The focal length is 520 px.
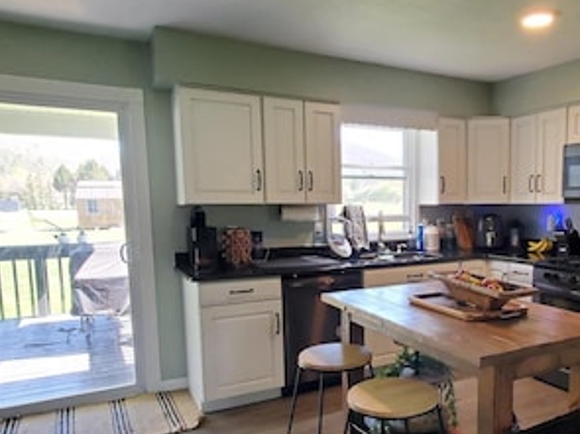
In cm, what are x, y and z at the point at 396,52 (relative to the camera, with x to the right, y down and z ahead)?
(82, -119, 390)

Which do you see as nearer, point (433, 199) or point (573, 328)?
point (573, 328)

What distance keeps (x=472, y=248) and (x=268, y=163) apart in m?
2.11

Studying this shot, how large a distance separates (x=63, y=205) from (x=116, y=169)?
410mm

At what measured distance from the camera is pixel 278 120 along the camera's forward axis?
397cm

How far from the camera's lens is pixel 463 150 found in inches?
180

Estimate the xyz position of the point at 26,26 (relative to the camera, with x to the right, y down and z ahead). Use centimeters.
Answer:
(-151, -112, 378)

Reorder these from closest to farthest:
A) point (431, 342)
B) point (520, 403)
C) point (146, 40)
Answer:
point (431, 342) < point (520, 403) < point (146, 40)

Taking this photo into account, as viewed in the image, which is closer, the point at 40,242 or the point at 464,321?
the point at 464,321

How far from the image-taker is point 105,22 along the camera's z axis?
365cm

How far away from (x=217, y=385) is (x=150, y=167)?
5.21ft

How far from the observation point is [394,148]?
4.73 m

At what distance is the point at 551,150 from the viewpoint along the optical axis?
13.0 feet

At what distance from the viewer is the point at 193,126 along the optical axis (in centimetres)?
376

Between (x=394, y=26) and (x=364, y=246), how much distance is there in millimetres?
1769

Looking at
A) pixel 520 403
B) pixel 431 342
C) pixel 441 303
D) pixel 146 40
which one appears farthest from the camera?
pixel 146 40

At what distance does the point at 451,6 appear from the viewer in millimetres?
2945

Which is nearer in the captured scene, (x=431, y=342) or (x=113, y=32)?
(x=431, y=342)

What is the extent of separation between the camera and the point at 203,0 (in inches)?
124

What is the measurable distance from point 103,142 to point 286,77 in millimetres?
1334

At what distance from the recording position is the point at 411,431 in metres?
2.50

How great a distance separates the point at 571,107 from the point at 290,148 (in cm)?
219

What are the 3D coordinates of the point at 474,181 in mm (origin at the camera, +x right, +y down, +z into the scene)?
(1699, -317, 4548)
